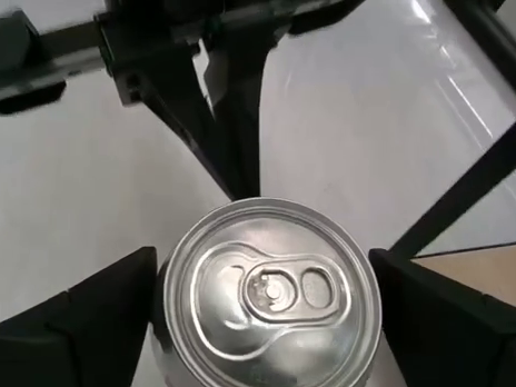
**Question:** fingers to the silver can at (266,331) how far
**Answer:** 28 millimetres

